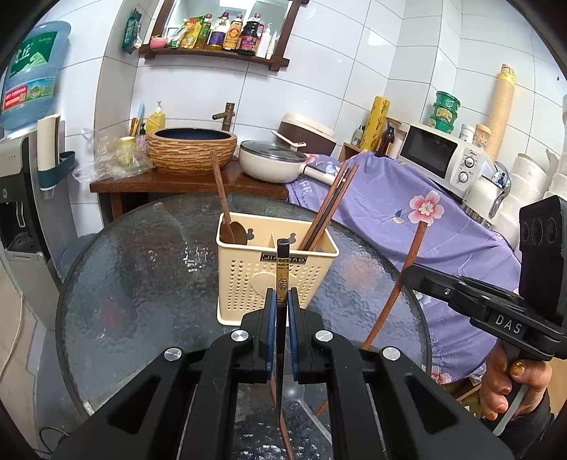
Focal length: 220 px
Operator: Say whether the wooden spoon at (220, 191) sits closer to the lens than the surface at (150, 396) does. (Y/N)
Robot: N
Operator: How far away from the viewer does the lidded pan at (273, 163) sit (mm)? Digits only.
Robot: 770
Operator: With the surface at (120, 227) as zero, what's the depth of the microwave at (439, 156) (mm)? Digits only.
Robot: 335
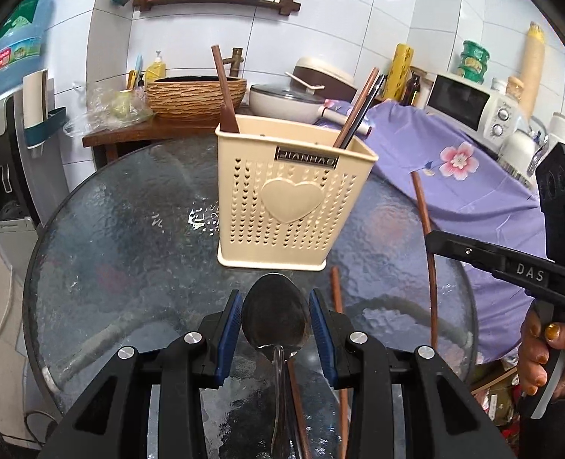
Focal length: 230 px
Operator: Say whether the steel spoon at (276, 317) sits closer to the lens than the cream perforated holder at (289, 193) does. (Y/N)
Robot: Y
Operator: How far away from the viewer does the surface at (207, 68) sit (mm)? Digits only.
Robot: 860
Operator: With the surface at (231, 244) as zero, what's the depth of the surface at (359, 232) (mm)? Digits only.
Robot: 123
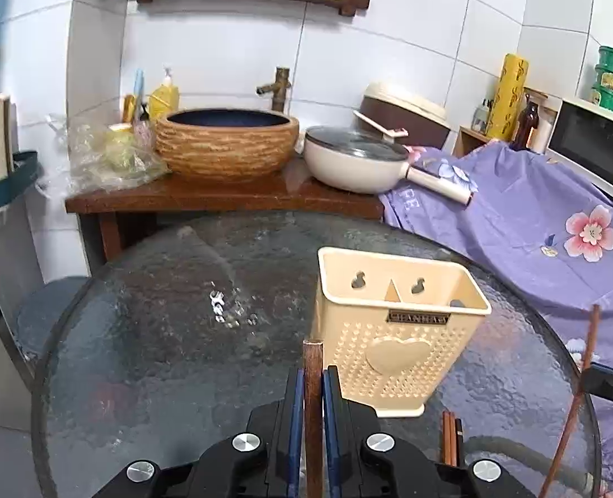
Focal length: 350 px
Operator: Say whether the surface at (469, 439) sits closer to the lens than the dark wooden chopstick at (314, 449) does. (Y/N)
Robot: N
Operator: How far away from the viewer does the cream plastic utensil holder at (394, 337) sit (mm)? Digits only.
Robot: 261
Operator: With the surface at (138, 327) as zero, what's the depth of the surface at (598, 252) (mm)? Digits only.
Robot: 242
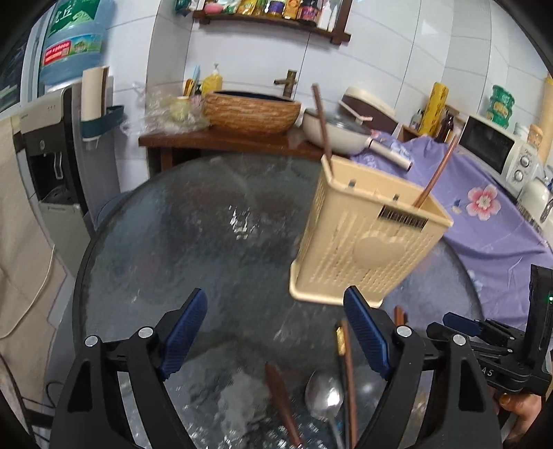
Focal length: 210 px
Operator: Say whether the metal spoon at (323, 397) sits closer to the lens than the gold-banded chopstick at (347, 366) does. (Y/N)
Robot: Y
Operator: How far away from the viewer does the woven basin at (250, 110) sit (mm)? Digits only.
Robot: 608
Operator: With the brown handle at (279, 394) as zero, what's the depth of the wooden counter at (214, 142) (mm)? Digits only.
Robot: 486
